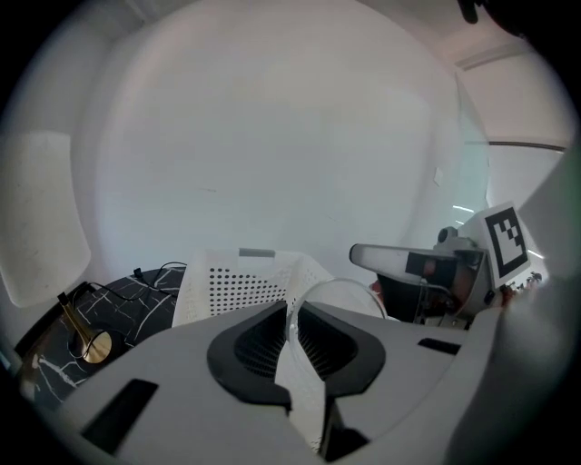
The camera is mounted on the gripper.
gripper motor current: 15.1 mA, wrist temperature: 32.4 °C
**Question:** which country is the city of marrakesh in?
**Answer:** marrakesh is in morocco.

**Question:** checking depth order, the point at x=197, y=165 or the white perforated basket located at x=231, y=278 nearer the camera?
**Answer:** The white perforated basket located at x=231, y=278

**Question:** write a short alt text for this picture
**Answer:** wide-angle view past a robot gripper towards a pale wall and some objects below it.

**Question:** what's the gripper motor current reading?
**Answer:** the gripper motor current is 15.1 mA.

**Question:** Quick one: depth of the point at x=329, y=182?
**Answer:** 45.5 centimetres

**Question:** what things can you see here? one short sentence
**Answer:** a white basket, a gripper, a dark marbled surface with cables and a gold-coloured object, a black and white square marker and a plain wall.

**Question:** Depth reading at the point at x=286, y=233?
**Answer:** 49.4 centimetres

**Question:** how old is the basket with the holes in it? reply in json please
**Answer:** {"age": null, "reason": "can't tell from a photo"}

